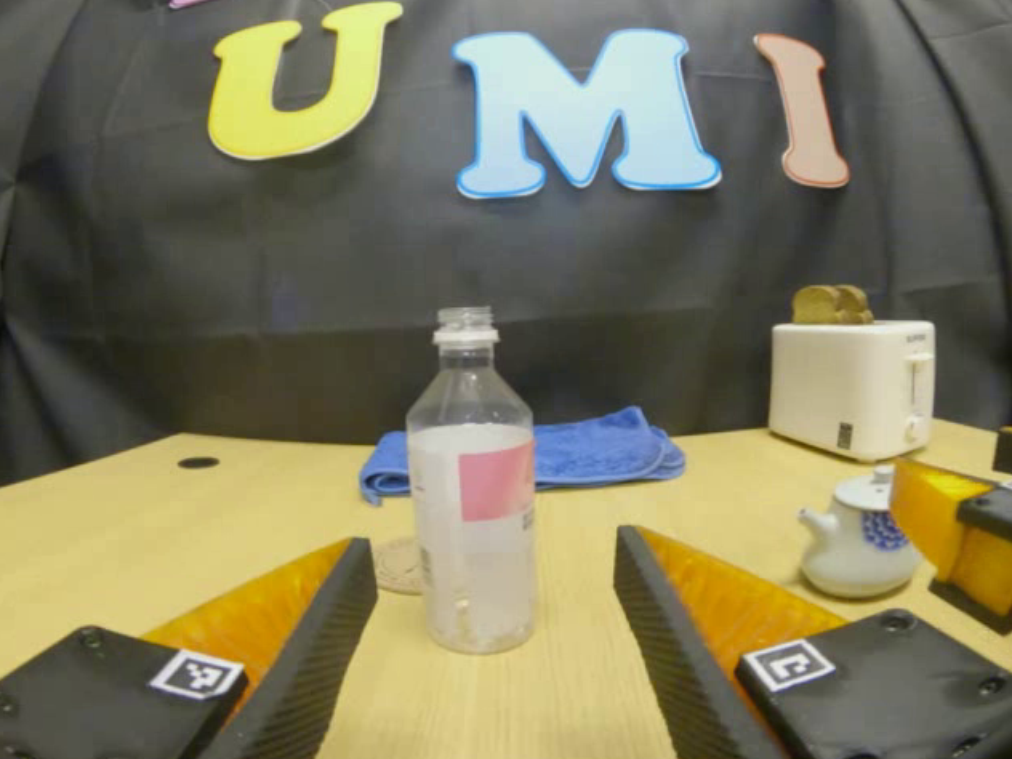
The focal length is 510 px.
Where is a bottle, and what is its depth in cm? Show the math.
Pixel: (466, 418)
Opposite edges: (412, 481), (532, 479)
Apparent size = √((532 - 412)² + (481 - 479)²) = 120 px
Real size ≈ 5.5 cm
Depth = focal length · real size / apparent size = 510 · 5.5 / 120 = 23.4 cm
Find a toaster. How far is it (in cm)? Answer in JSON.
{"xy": [851, 370], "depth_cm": 42.6}
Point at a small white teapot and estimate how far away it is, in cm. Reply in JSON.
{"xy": [865, 559], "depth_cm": 17.6}
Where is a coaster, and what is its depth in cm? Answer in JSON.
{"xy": [394, 554], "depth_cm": 33.5}
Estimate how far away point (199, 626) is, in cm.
8.1
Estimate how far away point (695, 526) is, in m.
0.355
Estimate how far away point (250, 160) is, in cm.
68.9
